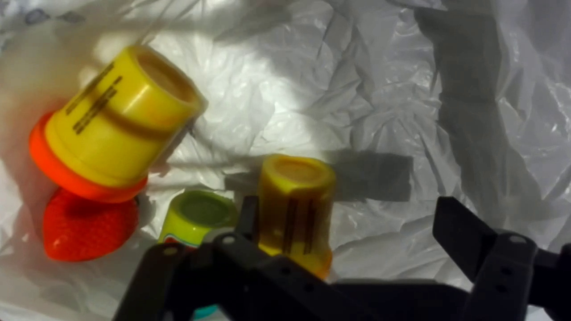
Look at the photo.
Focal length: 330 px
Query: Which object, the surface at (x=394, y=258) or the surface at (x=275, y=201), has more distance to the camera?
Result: It's the surface at (x=394, y=258).
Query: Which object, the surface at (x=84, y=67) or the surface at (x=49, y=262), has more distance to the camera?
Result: It's the surface at (x=49, y=262).
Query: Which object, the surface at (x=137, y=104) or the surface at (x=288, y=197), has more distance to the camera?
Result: It's the surface at (x=288, y=197).
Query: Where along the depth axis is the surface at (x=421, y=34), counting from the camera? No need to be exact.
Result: About 15 centimeters from the camera.
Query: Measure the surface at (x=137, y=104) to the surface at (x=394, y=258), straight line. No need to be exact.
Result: It comes to 18 centimeters.
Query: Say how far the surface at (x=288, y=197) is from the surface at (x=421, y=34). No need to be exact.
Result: Around 9 centimeters.
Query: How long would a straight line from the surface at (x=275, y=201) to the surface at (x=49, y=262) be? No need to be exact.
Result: Roughly 12 centimeters.
